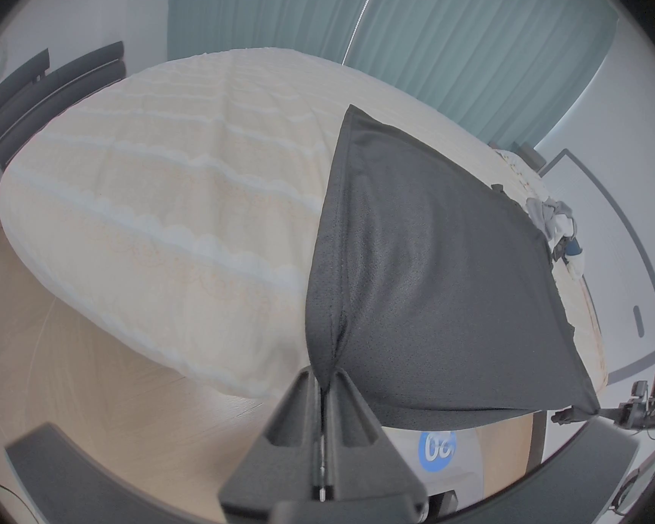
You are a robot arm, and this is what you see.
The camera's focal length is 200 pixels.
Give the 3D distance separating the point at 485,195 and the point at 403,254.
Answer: Between the point at 485,195 and the point at 403,254, the distance is 10.9 in.
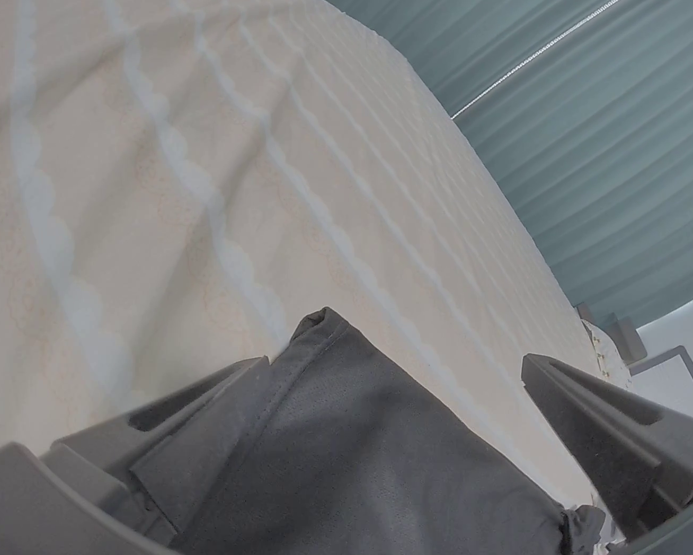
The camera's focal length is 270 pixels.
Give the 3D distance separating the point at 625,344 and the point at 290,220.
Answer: Between the point at 625,344 and the point at 290,220, the distance is 76.0 in.
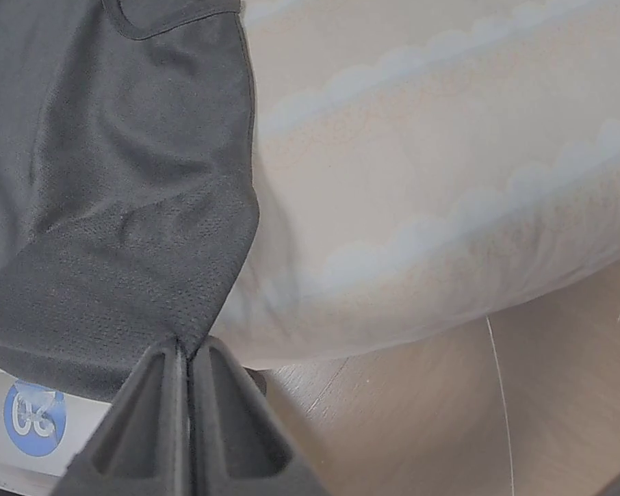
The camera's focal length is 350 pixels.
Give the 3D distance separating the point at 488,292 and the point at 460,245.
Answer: Between the point at 488,292 and the point at 460,245, the distance is 1.4 in.
